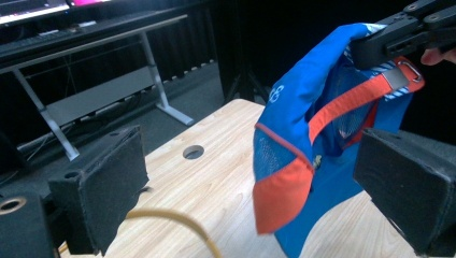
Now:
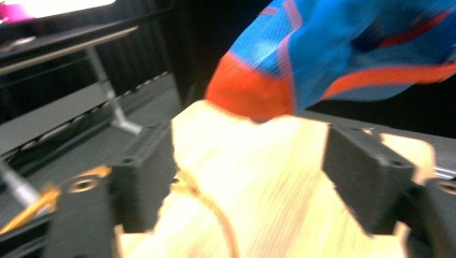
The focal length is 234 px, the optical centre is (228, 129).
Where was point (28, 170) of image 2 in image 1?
[81, 141]
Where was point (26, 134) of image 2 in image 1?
[82, 109]
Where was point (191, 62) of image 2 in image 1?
[238, 54]
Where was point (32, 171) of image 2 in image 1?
[84, 143]
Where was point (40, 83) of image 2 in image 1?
[98, 63]
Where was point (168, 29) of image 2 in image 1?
[218, 18]
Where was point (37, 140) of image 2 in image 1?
[91, 115]
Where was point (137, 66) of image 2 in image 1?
[186, 52]
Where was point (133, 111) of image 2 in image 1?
[178, 96]
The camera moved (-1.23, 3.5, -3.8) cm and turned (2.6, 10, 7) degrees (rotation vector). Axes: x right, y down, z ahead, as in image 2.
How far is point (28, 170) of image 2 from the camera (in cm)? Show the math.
Match in image 1: (81, 141)
Lens distortion: small
With the camera's turn undone = (81, 141) rotated by (-2.6, -10, -7) degrees = (19, 177)
Shift in x = 19 − 28 = -9 px, too small to triangulate
Depth by eye ≈ 156.2 cm
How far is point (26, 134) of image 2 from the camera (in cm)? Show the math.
Match in image 1: (82, 109)
Lens distortion: small
With the camera's turn undone = (82, 109) rotated by (-2.6, -10, -7) degrees = (17, 141)
Shift in x = 17 − 26 = -9 px, too small to triangulate
Depth by eye ≈ 140.5 cm
